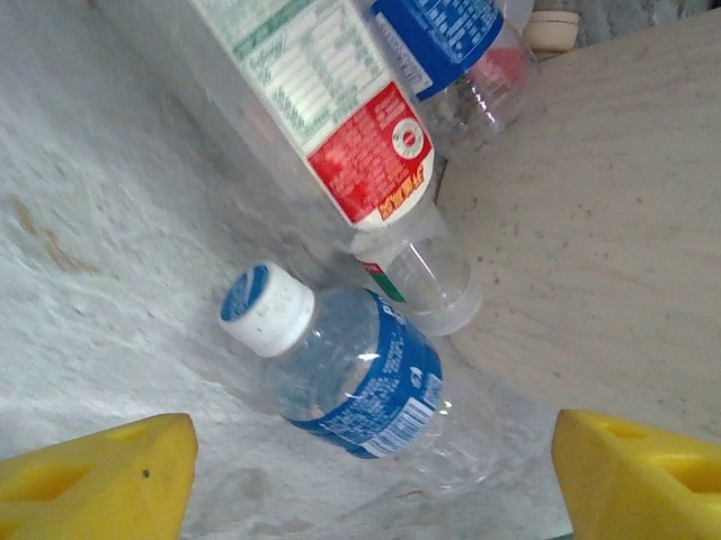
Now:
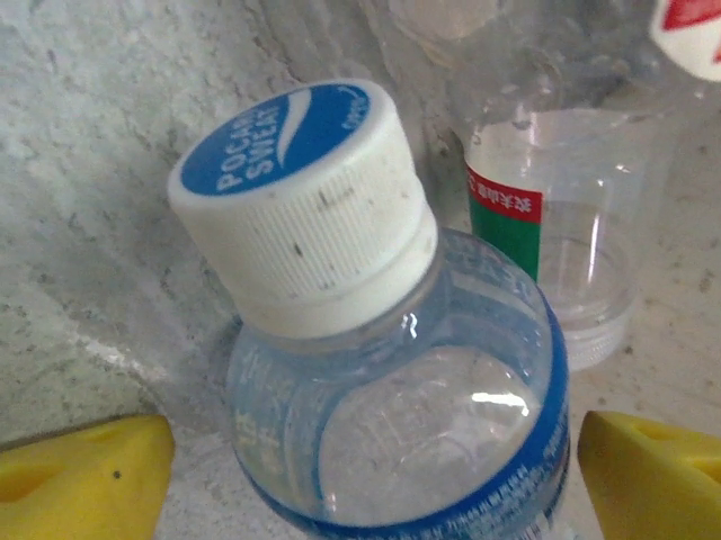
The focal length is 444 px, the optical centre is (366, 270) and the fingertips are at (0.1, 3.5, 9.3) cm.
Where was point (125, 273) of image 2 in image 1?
[212, 350]
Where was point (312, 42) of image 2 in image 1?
[258, 227]
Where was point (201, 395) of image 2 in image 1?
[262, 395]
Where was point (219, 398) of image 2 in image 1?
[270, 395]
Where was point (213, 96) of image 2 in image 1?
[223, 269]
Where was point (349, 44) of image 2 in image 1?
[276, 219]
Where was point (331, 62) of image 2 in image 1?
[270, 231]
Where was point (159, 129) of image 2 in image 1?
[208, 291]
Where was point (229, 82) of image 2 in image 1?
[227, 261]
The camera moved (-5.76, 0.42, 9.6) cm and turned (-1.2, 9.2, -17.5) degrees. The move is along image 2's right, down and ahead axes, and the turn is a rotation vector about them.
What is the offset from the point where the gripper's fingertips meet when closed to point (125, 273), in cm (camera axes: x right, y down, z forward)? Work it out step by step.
Match in image 1: (212, 350)
Lens distortion: small
Corrected for the turn = (212, 350) rotated by (1.2, -9.2, 17.5) degrees = (111, 281)
Parallax in x = 111 − 125 = -14 px
Pixels from centre = 111 − 366 = -255 px
Depth = (focal length × move right − pixels from centre × move ahead) ÷ parallax = (444 × (-5.76) − (-255) × 9.6) ÷ (-14) = (-2557.44 − (-2448)) ÷ (-14) = -109.44 ÷ (-14) = 7.8 cm
Right of the camera = (x − centre x) × depth ÷ focal length = (125 − 366) × 7.8 ÷ 444 = -4.2 cm
Down from the camera = (y − centre y) × depth ÷ focal length = (273 − 270) × 7.8 ÷ 444 = 0.1 cm
Offset = (right, down, depth) − fingertips = (-4.2, 0.1, 7.8) − (0.1, 3.5, 9.3) = (-4.3, -3.4, -1.5) cm
Would closing now pinch that exact spot? no
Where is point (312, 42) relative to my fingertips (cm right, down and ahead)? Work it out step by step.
Match in image 1: (258, 227)
Lens distortion: small
Corrected for the turn = (258, 227) rotated by (1.2, -9.2, 17.5) degrees = (200, 172)
Parallax in y = 172 − 42 = 130 px
Pixels from centre = 172 − 270 = -98 px
Depth = (focal length × move down − pixels from centre × move ahead) ÷ parallax = (444 × 0.42 − (-98) × 9.6) ÷ 130 = (186.48 − (-940.8)) ÷ 130 = 1127.28 ÷ 130 = 8.7 cm
Right of the camera = (x − centre x) × depth ÷ focal length = (312 − 366) × 8.7 ÷ 444 = -1.1 cm
Down from the camera = (y − centre y) × depth ÷ focal length = (42 − 270) × 8.7 ÷ 444 = -4.5 cm
Offset = (right, down, depth) − fingertips = (-1.1, -4.5, 8.7) − (0.1, 3.5, 9.3) = (-1.2, -8.0, -0.6) cm
Would closing now pinch that exact spot? no
